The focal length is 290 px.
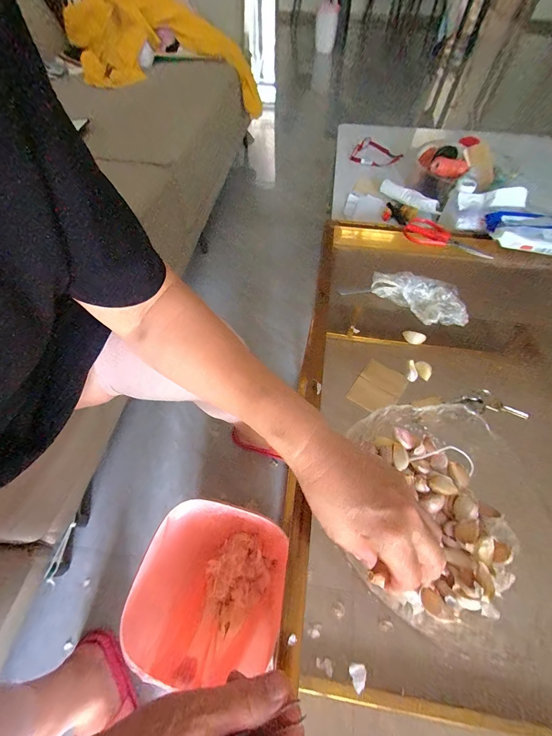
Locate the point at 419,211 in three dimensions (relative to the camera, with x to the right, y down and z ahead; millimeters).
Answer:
(331, -360, 685)

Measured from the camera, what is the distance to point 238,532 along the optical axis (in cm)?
57.5

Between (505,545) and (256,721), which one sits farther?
(505,545)

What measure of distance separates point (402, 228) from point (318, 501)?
568 millimetres

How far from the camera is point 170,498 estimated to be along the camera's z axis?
704 mm

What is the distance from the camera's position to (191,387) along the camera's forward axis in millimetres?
288

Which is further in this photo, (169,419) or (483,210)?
(169,419)

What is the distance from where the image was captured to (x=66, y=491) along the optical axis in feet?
1.781

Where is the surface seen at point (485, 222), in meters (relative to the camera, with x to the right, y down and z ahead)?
(0.413, -0.286, 0.585)

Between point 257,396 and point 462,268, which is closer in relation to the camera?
point 257,396

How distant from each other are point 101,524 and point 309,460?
0.659 metres

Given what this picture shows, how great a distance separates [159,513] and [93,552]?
14.6 centimetres

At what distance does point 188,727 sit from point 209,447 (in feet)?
1.979

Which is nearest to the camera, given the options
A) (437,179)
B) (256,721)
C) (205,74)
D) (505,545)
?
(256,721)

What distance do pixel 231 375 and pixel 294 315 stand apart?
0.715 meters

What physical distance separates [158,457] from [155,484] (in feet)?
0.207

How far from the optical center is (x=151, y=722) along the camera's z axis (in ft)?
0.558

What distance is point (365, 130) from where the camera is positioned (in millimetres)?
1020

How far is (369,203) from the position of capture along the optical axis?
0.755 meters

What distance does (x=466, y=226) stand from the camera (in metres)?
0.601

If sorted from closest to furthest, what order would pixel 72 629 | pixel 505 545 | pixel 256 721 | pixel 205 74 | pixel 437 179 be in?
1. pixel 256 721
2. pixel 505 545
3. pixel 72 629
4. pixel 437 179
5. pixel 205 74

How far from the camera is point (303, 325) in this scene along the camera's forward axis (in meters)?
0.934

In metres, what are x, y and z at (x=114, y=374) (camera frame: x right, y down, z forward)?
(-0.201, 0.009, 0.364)
